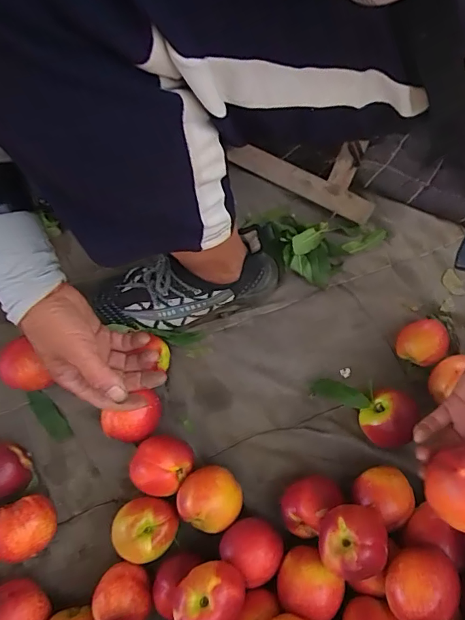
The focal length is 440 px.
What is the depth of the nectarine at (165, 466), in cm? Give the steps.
Opposite edges: (129, 466), (193, 466)
Actual size ≈ 7.0 cm
Size in the image = 193 - 129 = 64 px
Distance = focal length · actual size / size in the image = 440 · 7.0 / 64 = 48.1 cm
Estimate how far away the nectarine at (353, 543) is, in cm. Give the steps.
Opposite edges: (350, 503), (350, 583)
Actual size ≈ 7.3 cm
Size in the image = 583 - 503 = 80 px
Distance = focal length · actual size / size in the image = 440 · 7.3 / 80 = 40.1 cm
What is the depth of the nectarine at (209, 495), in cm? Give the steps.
Opposite edges: (209, 465), (209, 534)
Actual size ≈ 7.3 cm
Size in the image = 534 - 465 = 69 px
Distance = focal length · actual size / size in the image = 440 · 7.3 / 69 = 46.6 cm
